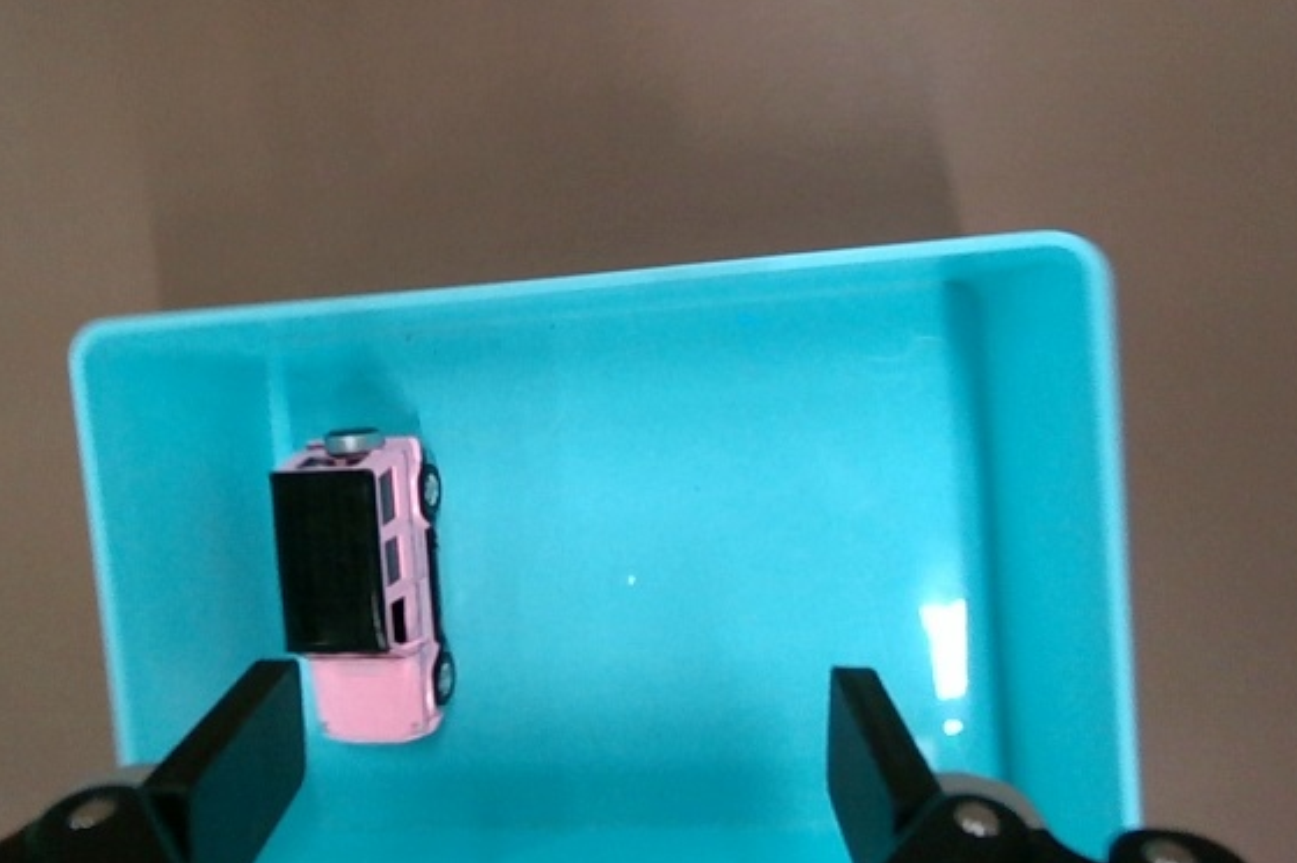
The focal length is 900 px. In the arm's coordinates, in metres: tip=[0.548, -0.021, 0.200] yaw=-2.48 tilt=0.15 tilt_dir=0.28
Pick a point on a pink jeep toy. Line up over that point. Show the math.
Pink jeep toy: at (356, 499)
Spot straight below the gripper: (669, 479)
Gap right in the picture ≈ -0.105 m
Gap up in the picture ≈ 0.002 m
Picture right, in the arm's axes = (cos(yaw), sin(yaw)) = (cos(-2.48), sin(-2.48)) = (-0.789, -0.614)
Picture up, in the arm's axes = (-sin(yaw), cos(yaw)) = (0.614, -0.789)
Move = gap right · picture right + gap up · picture up = -0.105 · (-0.789, -0.614) + 0.002 · (0.614, -0.789) = (0.084, 0.063) m
Goal = tip + move = (0.548, -0.021) + (0.084, 0.063) = (0.632, 0.042) m
Length of the move = √(0.084² + 0.063²) = 0.105 m
Lined up to begin with (within 0.02 m)? 0.105 ≥ 0.02, so no
